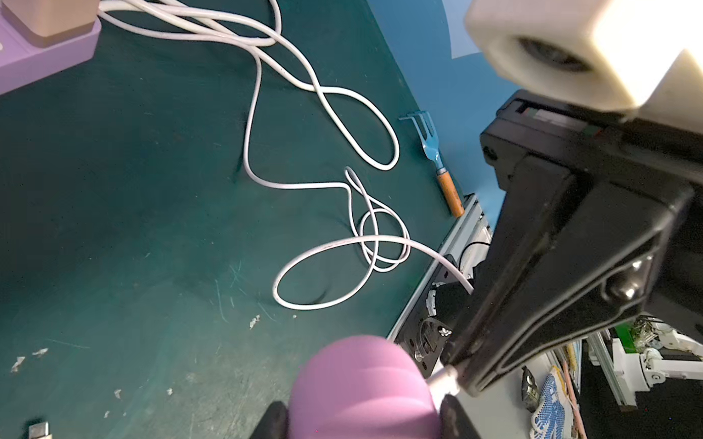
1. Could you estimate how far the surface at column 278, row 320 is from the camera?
31.4 centimetres, roughly.
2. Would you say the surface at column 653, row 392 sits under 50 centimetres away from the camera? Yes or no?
no
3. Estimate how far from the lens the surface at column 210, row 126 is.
31.5 centimetres.
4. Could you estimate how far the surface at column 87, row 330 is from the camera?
Close to 21.9 centimetres.
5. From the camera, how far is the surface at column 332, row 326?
35.5 centimetres or so.
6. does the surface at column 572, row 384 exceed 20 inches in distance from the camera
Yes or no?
yes
